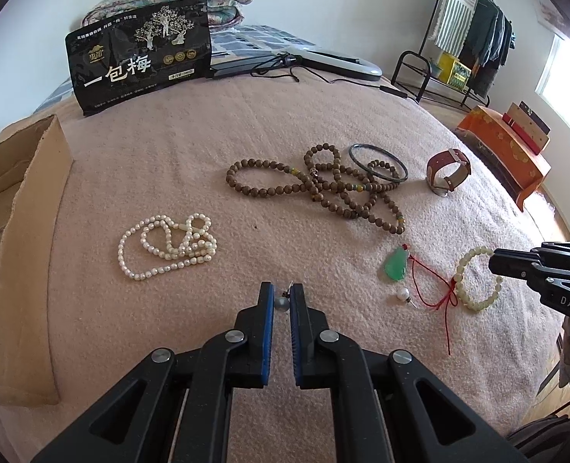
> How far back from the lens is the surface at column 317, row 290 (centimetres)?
14.4 cm
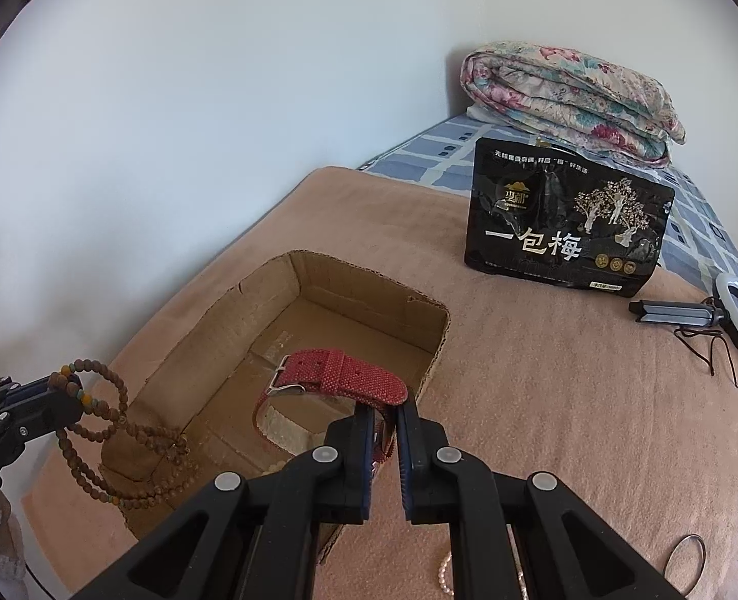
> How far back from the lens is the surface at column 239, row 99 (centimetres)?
33.6 cm
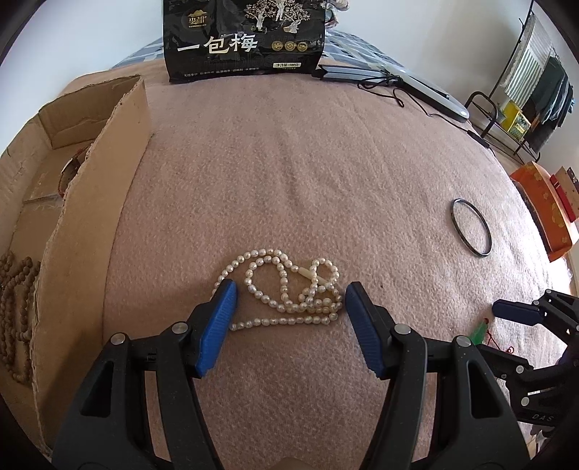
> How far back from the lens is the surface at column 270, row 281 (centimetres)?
12.0 cm
